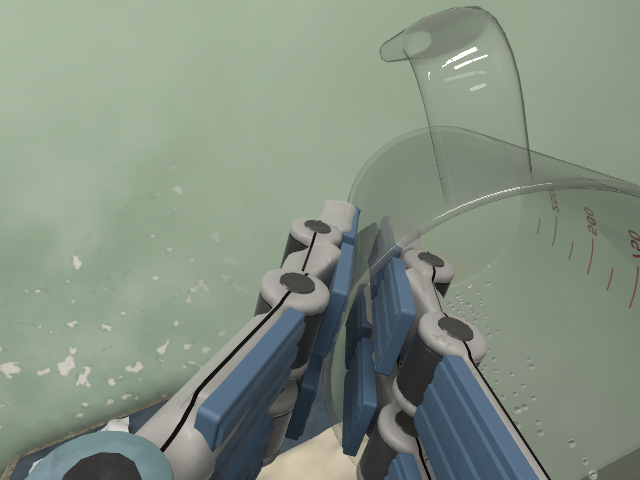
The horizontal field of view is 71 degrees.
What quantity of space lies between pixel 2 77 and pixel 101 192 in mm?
203

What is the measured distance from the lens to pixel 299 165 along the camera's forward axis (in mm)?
792

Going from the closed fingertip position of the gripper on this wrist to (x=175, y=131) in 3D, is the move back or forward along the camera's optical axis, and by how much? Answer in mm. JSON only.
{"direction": "forward", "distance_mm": 573}

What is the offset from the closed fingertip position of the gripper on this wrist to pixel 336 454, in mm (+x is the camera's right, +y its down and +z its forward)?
(11, 253, 416)

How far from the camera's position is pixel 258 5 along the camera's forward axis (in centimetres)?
71.4

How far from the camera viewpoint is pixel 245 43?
721mm

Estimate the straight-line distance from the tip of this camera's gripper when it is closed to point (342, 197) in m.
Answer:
0.689

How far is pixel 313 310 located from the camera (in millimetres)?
90

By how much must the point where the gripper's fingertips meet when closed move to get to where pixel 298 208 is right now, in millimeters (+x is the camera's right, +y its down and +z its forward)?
(-49, -75, 662)

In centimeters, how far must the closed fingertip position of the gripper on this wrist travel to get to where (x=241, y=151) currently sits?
64.9

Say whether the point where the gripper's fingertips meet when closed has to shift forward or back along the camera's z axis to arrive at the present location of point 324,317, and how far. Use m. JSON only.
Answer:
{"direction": "back", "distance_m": 0.046}

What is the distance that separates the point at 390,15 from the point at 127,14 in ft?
1.405

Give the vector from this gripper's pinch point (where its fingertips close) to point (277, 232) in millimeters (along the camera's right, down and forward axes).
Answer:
(-87, -31, 661)

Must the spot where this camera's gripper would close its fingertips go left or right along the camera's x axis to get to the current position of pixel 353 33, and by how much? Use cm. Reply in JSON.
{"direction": "right", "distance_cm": 4.7}

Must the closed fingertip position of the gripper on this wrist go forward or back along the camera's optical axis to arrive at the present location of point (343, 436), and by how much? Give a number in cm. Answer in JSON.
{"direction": "back", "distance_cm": 2.9}

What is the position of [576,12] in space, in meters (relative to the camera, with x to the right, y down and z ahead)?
(0.506, -0.449, 0.881)

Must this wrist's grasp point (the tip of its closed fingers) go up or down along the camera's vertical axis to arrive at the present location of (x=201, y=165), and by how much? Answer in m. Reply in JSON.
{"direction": "up", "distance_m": 0.142}

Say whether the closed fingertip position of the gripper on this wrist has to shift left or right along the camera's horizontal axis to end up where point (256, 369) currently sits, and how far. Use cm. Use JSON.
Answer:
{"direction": "left", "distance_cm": 2.0}

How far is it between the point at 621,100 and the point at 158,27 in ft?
3.078

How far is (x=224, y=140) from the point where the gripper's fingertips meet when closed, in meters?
0.648
